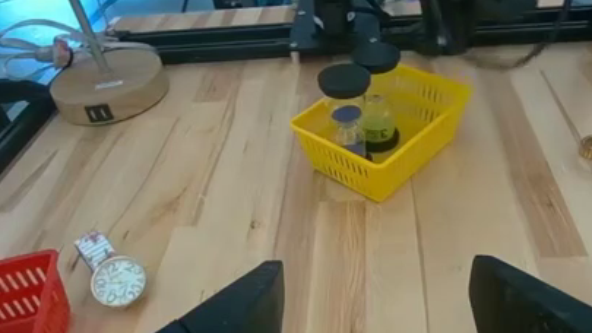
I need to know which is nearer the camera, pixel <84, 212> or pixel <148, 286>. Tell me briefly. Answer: Should be pixel <148, 286>.
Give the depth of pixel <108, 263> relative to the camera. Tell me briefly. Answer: Approximately 383 millimetres.
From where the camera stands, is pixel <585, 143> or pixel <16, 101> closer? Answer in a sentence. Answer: That's pixel <585, 143>.
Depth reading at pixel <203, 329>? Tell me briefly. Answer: Roughly 70 millimetres.
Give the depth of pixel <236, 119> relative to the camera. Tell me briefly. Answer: Depth: 574 millimetres.
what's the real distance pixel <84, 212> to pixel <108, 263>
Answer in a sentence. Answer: The distance is about 119 millimetres.
